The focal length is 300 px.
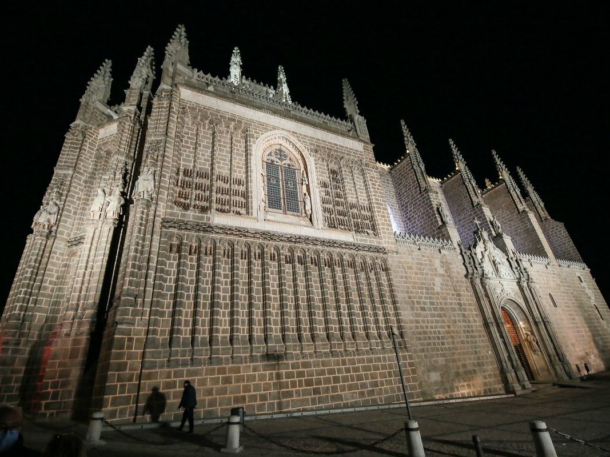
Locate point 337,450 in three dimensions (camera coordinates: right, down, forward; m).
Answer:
(0.59, 4.04, 5.42)

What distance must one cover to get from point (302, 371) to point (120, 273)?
22.7 feet

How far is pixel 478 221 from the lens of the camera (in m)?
21.2

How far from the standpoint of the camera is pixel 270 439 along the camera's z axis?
5.93 meters

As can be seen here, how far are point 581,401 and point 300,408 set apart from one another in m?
9.38

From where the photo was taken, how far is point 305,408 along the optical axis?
10.1m

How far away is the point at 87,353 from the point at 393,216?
1903cm

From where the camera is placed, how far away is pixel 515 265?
19646 millimetres

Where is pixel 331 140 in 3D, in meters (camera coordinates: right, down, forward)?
(1.56, -5.15, 17.44)

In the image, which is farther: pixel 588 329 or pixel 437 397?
pixel 588 329

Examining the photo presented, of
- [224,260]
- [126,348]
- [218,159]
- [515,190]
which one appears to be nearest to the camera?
[126,348]

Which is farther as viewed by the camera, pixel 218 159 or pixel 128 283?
pixel 218 159

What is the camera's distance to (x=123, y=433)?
20.6 ft

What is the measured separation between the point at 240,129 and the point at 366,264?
29.5 ft

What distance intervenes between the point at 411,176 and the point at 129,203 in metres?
17.8

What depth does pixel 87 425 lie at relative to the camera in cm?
740

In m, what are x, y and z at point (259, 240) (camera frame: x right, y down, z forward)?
(-1.85, 0.50, 12.07)

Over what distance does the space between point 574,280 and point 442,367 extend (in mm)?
18722

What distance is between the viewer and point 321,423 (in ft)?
26.7

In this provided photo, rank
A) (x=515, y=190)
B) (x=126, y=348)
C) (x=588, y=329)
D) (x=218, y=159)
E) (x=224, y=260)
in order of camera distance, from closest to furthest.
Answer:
1. (x=126, y=348)
2. (x=224, y=260)
3. (x=218, y=159)
4. (x=588, y=329)
5. (x=515, y=190)

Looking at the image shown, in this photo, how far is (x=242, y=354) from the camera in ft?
32.1

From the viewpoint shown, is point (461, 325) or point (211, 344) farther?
point (461, 325)

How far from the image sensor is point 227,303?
10441 millimetres
